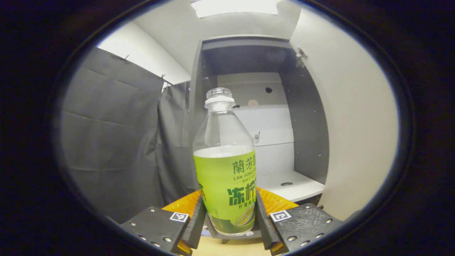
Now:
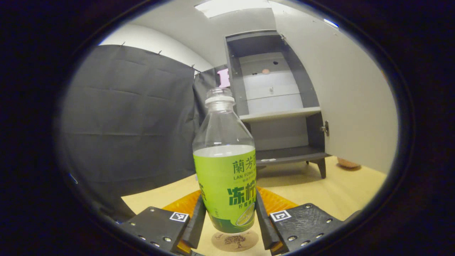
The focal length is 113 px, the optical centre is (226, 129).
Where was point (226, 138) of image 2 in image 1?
moved
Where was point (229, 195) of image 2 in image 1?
moved
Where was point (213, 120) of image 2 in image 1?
moved
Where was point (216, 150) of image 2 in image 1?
moved
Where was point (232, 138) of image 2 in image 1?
moved
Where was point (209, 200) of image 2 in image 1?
on the gripper
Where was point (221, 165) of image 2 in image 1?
moved
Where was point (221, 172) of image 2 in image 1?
moved
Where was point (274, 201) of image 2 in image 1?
on the gripper
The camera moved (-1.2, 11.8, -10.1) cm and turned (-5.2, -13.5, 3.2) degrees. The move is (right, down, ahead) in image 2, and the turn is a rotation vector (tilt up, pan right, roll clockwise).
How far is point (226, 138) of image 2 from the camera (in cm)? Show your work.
Match in image 1: it moved, so can't triangulate
Depth ~ 9.2 cm
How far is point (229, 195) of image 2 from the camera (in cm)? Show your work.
Match in image 1: it moved, so can't triangulate
Depth ~ 8.2 cm
